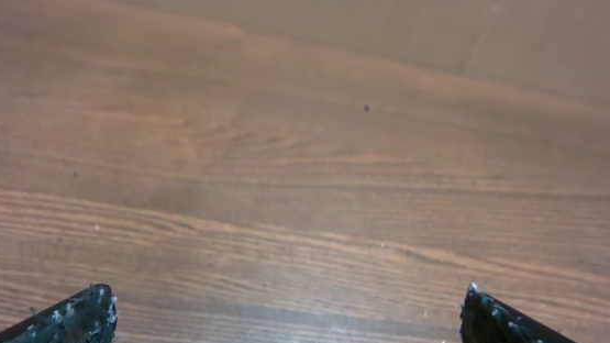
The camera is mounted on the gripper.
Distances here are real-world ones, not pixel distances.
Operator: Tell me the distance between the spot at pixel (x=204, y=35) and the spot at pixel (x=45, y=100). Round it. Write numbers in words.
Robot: nine inches
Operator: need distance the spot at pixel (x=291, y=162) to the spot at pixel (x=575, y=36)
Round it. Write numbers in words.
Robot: twenty-one inches
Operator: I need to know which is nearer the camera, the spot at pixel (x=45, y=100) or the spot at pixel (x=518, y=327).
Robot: the spot at pixel (x=518, y=327)
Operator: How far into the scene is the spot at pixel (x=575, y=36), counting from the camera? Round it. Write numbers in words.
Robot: twenty-three inches
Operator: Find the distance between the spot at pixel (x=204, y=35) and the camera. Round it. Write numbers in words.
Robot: twenty inches
